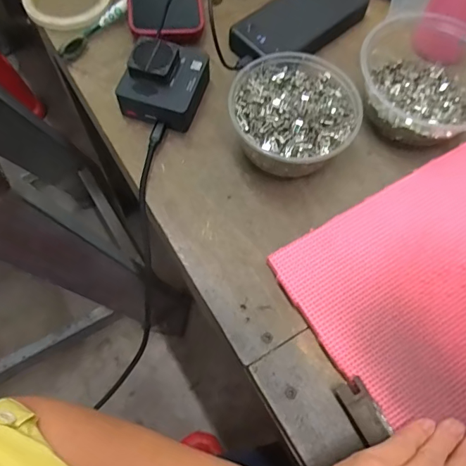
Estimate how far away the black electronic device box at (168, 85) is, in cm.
42.5
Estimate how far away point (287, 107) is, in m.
0.370
